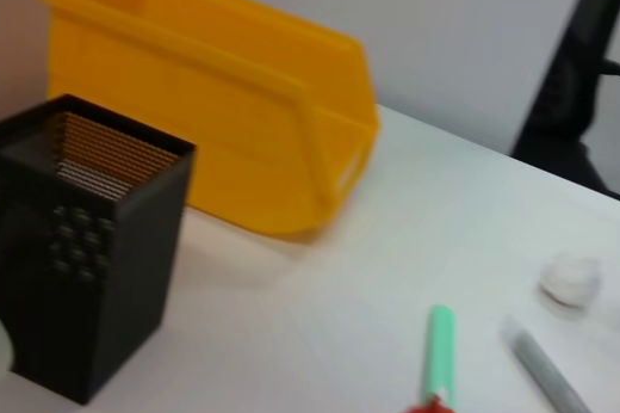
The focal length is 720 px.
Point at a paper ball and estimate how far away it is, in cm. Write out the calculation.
Pixel: (570, 279)
Endpoints: (565, 306), (574, 256)
Apparent span = √((574 − 565)² + (306 − 256)²) = 51 px
Actual span ≈ 3.8 cm
Distance from the camera = focal length × actual span / apparent span = 720 × 3.8 / 51 = 53.6 cm
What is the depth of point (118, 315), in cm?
32.6
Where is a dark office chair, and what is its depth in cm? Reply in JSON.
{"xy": [570, 88], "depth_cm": 177.1}
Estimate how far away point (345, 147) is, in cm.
55.9
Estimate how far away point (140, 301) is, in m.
0.35
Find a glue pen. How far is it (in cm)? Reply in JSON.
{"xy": [564, 402], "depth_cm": 42.1}
